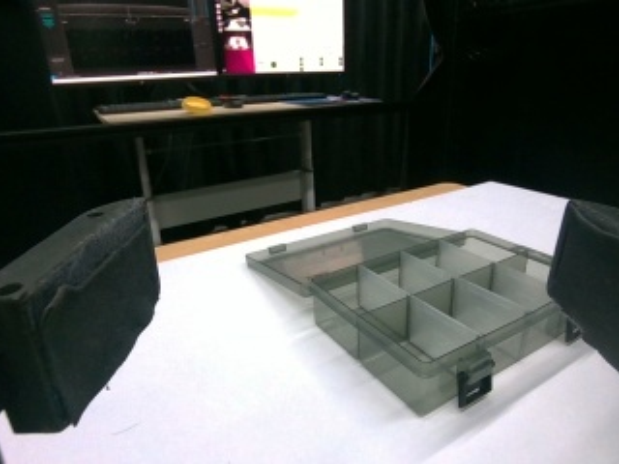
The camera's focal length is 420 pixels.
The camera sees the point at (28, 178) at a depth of 59.5 inches.
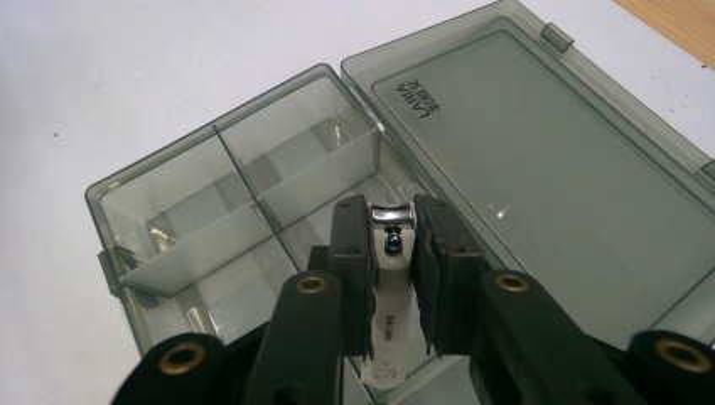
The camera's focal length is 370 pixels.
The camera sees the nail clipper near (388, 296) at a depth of 3.6 inches.
